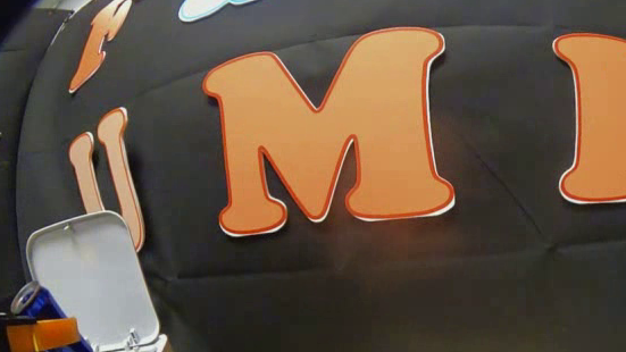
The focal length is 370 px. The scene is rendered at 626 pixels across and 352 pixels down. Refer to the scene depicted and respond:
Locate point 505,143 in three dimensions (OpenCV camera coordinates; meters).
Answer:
(0.264, -0.062, 0.469)

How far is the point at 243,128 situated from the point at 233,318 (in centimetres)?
37.6

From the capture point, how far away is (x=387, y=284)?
21.23 inches

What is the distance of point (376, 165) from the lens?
20.81 inches

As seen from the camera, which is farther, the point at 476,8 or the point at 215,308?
the point at 215,308

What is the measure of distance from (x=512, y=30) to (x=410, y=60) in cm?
16.3

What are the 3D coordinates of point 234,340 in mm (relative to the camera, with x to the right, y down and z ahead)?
(-177, 336, 644)

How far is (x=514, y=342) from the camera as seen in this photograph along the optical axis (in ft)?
1.555

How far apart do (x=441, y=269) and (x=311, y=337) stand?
0.902 ft

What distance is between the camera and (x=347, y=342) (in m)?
0.573

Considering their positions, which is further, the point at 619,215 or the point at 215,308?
the point at 215,308

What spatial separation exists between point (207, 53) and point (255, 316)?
0.530m

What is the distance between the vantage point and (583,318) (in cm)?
43.1

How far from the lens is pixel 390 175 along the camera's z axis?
1.715ft

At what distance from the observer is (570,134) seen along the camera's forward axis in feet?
1.426

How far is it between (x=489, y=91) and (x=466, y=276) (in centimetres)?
32.2

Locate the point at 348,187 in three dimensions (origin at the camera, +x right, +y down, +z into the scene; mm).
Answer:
(53, 21, 545)

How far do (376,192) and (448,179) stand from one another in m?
0.106

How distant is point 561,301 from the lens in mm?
445

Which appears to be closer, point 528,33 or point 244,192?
point 528,33

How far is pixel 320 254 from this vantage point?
57.1 cm
